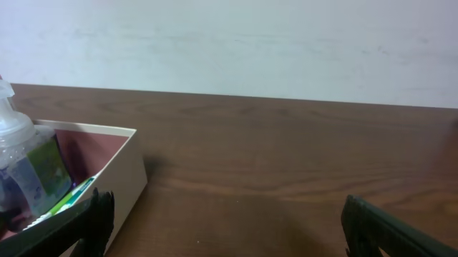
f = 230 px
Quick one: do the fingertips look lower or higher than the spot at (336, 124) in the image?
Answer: lower
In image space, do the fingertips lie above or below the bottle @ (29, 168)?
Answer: below
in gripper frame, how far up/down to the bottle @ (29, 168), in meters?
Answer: down by 0.067 metres
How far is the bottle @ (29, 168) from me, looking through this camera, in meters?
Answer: 0.240 metres
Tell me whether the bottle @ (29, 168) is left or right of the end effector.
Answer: left
